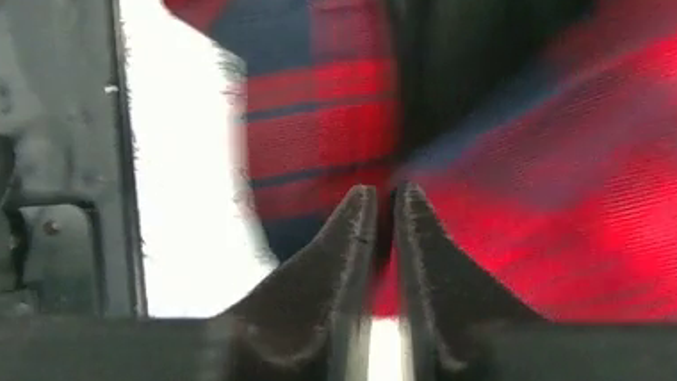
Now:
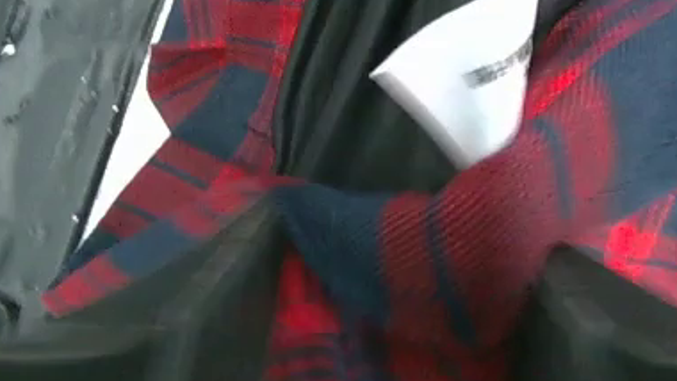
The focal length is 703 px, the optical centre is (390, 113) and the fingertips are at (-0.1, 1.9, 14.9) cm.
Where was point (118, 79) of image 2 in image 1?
out of view
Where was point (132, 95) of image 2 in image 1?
out of view
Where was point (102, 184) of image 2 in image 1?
[124, 40]
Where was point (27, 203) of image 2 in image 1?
[51, 93]
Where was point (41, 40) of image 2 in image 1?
out of view
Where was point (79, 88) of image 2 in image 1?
out of view
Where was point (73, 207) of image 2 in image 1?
[103, 77]
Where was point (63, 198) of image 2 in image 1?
[87, 72]
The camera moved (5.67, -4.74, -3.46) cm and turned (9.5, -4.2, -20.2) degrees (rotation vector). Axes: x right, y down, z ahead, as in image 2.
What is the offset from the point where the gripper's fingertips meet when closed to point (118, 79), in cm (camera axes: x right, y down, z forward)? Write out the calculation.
Match in image 1: out of view, so can't triangulate
Estimated depth ≈ 33.1 cm
Right of the camera = (x - centre x) · depth / focal length = (118 - 390) · 33.1 / 703 = -12.8 cm
Down from the camera = (y - centre y) · depth / focal length = (79 - 113) · 33.1 / 703 = -1.6 cm
From the fingertips = (right, down, depth) - fingertips = (-12.8, -1.6, 33.1) - (-0.1, 1.9, 14.9) = (-12.7, -3.5, 18.2) cm
Would the fingertips close on that exact spot? no
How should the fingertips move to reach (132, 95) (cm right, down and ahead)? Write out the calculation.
Match in image 1: out of view, so can't triangulate
Estimated depth ≈ 33.1 cm
Right of the camera = (x - centre x) · depth / focal length = (132 - 390) · 33.1 / 703 = -12.1 cm
Down from the camera = (y - centre y) · depth / focal length = (95 - 113) · 33.1 / 703 = -0.8 cm
From the fingertips = (right, down, depth) - fingertips = (-12.1, -0.8, 33.1) - (-0.1, 1.9, 14.9) = (-12.0, -2.7, 18.2) cm
Would the fingertips close on that exact spot? no
